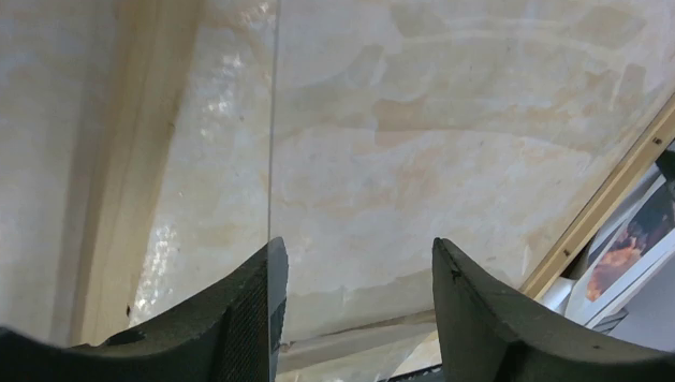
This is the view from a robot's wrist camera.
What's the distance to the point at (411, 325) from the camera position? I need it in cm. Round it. About 36 cm
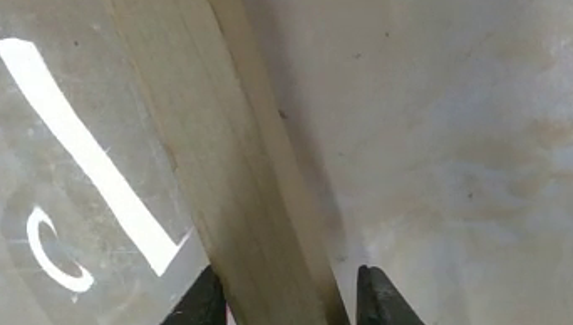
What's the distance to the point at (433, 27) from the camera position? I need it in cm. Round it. About 14 cm
